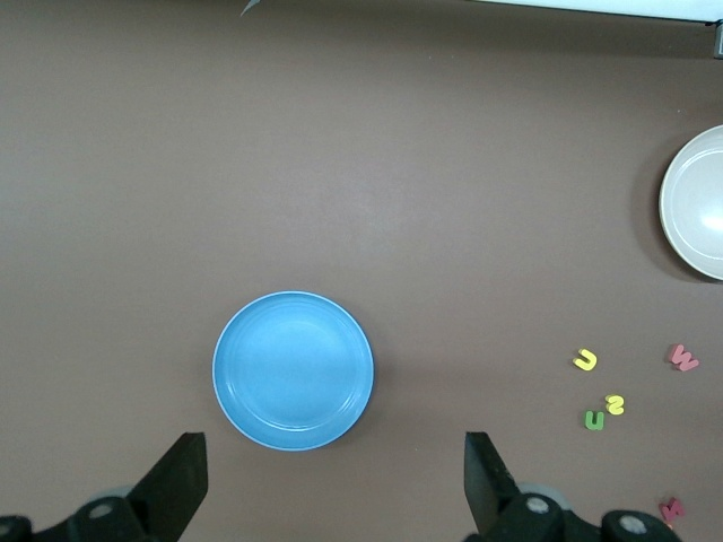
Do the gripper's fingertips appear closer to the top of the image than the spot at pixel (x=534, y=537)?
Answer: Yes.
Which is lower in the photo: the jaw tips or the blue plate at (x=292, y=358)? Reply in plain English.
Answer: In the photo, the jaw tips appear lower than the blue plate at (x=292, y=358).
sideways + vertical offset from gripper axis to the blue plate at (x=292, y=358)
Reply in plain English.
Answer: Aligning the claw with the blue plate at (x=292, y=358) in the gripper's frame takes 0.083 meters to the left and 0.077 meters down.
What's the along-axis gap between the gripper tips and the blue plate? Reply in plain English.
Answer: Counting only the direction the gripper points, the blue plate is ahead of the jaw tips by 0.387 meters.
